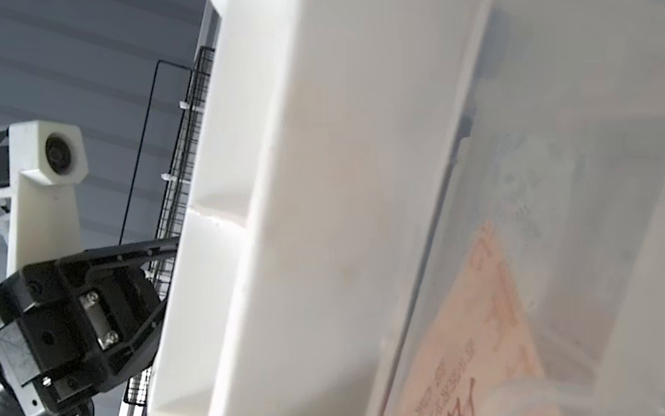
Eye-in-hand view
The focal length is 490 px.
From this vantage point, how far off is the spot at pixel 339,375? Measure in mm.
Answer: 86 millimeters.
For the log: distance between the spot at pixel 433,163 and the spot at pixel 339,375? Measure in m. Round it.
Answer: 0.04 meters.
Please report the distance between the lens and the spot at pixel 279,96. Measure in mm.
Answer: 78 millimeters.
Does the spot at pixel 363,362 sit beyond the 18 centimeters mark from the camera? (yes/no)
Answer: No.
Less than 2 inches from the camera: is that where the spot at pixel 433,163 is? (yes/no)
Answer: No.
